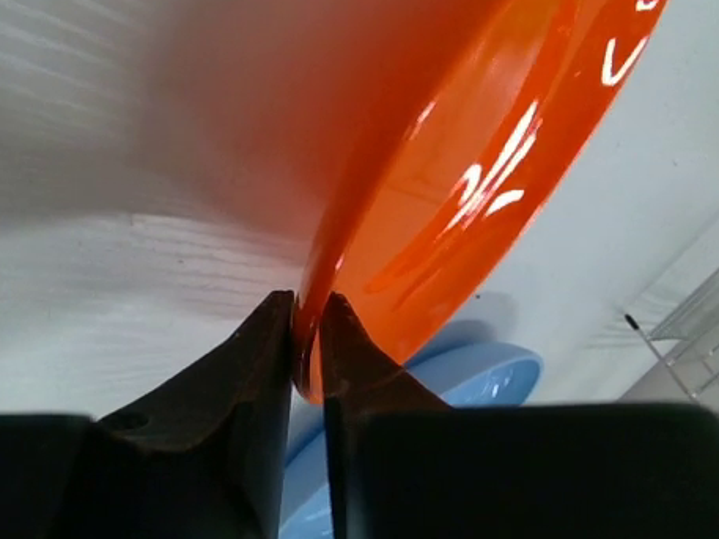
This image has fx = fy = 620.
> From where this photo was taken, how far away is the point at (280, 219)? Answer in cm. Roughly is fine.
about 16 cm
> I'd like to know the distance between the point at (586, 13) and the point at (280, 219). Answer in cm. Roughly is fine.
about 10 cm
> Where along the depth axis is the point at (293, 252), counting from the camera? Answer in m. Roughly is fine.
about 0.17 m
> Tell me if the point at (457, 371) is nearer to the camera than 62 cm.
yes
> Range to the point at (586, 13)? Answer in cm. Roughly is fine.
about 16 cm
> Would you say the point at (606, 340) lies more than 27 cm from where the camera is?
yes
